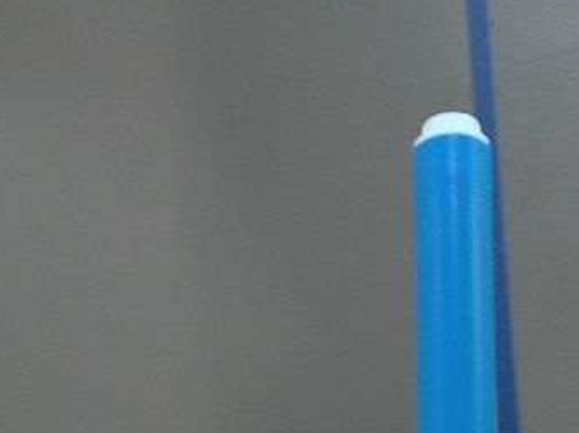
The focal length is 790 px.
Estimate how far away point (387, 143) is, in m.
0.387
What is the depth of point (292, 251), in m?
0.389
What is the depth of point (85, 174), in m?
0.411
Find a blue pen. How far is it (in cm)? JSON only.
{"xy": [452, 155], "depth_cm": 14.6}
